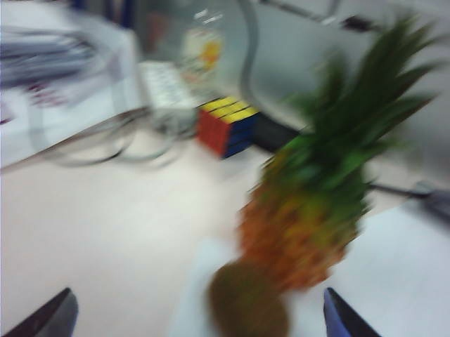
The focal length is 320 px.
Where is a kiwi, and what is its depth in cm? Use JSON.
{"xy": [247, 307], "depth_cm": 21.5}
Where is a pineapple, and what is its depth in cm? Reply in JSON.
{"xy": [305, 208], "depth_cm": 23.1}
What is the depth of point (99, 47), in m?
0.506
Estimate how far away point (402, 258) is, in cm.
34.7
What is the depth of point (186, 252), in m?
0.301
